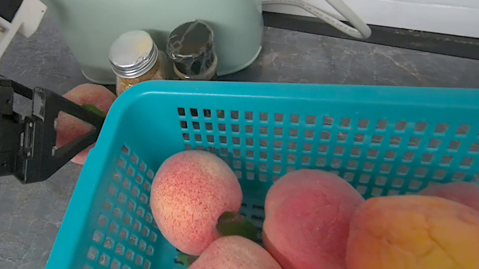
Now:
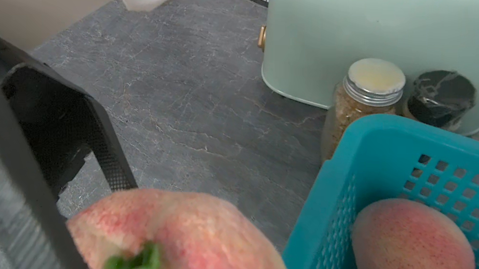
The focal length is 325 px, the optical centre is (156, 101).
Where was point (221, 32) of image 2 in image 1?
[49, 36]
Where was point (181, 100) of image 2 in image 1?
hidden
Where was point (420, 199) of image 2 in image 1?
[197, 145]
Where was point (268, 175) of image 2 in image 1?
hidden
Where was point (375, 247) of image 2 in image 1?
[158, 209]
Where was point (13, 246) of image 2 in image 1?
moved
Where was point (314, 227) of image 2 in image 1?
[74, 223]
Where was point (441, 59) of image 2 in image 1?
[187, 11]
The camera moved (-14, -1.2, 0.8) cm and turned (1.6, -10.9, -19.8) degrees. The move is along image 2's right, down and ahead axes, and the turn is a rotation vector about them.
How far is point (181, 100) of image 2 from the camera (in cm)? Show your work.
In image 1: hidden, so can't triangulate
Depth ≈ 45.4 cm
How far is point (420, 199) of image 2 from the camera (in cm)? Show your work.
In image 1: (197, 145)
Lens distortion: small, but non-square pixels can throw off triangulation
Depth ≈ 26.1 cm
